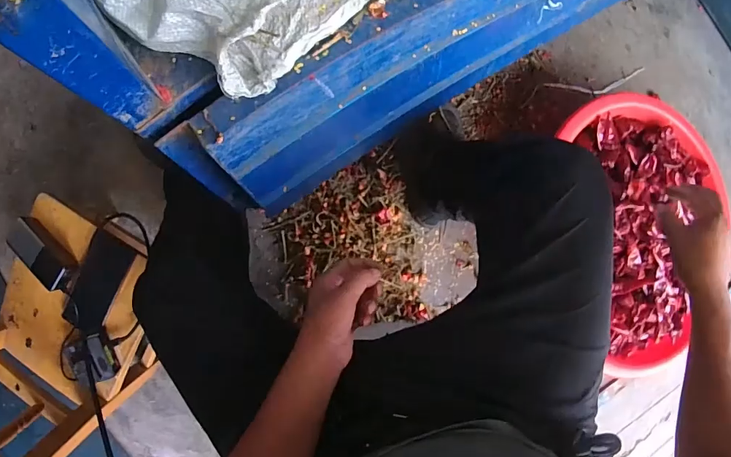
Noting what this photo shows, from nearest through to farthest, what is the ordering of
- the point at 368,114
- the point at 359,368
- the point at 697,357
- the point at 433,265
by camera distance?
the point at 697,357 < the point at 359,368 < the point at 368,114 < the point at 433,265

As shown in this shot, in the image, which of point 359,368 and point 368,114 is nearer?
point 359,368

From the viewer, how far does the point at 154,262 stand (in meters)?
0.573

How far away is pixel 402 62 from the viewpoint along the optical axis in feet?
1.627

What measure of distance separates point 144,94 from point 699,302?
55.5cm

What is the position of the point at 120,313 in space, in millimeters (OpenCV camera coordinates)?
(-377, 123, 605)

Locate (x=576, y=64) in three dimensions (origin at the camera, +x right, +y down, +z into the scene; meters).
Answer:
(0.565, -0.455, 1.062)

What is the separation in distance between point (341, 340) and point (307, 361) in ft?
0.145

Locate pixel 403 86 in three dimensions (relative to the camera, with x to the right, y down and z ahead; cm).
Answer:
(4.8, -18.4, 55.7)

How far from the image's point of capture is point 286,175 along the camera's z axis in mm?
564

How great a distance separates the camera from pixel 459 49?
0.559 metres

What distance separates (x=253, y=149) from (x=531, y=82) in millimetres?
834

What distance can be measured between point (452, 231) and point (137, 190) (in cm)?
75.1

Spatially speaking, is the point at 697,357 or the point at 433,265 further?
the point at 433,265

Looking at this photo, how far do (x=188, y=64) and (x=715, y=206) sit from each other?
57.4cm

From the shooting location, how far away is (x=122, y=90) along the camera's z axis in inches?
11.46

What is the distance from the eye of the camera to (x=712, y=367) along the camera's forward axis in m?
0.334

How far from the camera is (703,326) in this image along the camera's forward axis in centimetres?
35.4

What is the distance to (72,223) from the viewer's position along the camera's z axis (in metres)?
0.600

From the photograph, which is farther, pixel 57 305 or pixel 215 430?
pixel 57 305

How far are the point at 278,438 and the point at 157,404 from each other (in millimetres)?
684

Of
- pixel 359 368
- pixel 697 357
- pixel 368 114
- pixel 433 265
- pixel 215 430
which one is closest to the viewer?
pixel 697 357

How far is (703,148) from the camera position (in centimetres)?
90.5
